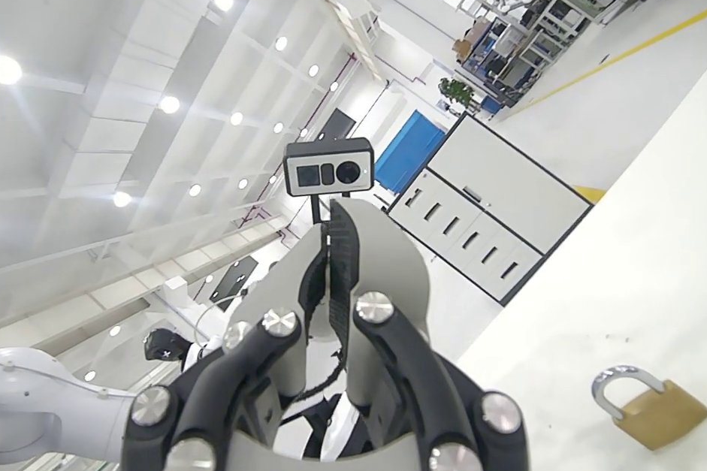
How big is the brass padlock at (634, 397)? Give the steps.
Physical size ≈ 6.6 cm
Edges: (599, 372), (687, 434)
Size in pixels = √((687 − 599)² + (434 − 372)²) = 108 px
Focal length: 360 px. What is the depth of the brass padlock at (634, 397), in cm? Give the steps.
Depth = focal length × physical size / size in pixels = 360 × 6.6 / 108 = 22.0 cm
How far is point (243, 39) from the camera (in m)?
4.50
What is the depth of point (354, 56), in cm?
639.9
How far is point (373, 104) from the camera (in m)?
6.19
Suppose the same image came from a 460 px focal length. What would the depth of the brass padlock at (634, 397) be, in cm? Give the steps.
Depth = focal length × physical size / size in pixels = 460 × 6.6 / 108 = 28.1 cm
